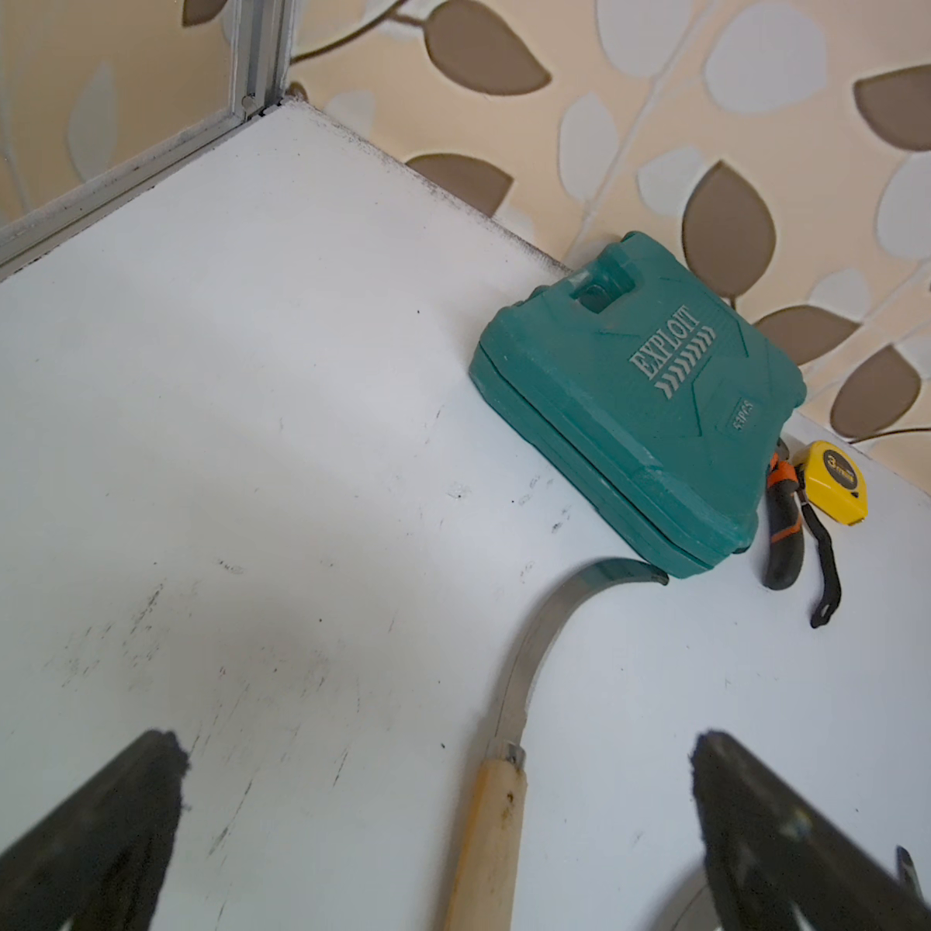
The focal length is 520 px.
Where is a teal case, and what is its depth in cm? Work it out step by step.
Position in the image: (654, 396)
Endpoints: (546, 288), (758, 500)
Apparent size = √((758 − 546)² + (500 − 288)²) = 300 px
True size ≈ 17.8 cm
Depth = focal length × true size ÷ apparent size = 520 × 17.8 ÷ 300 = 30.9 cm
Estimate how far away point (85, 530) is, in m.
0.216
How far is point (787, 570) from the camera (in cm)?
34.9
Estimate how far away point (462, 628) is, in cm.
25.6
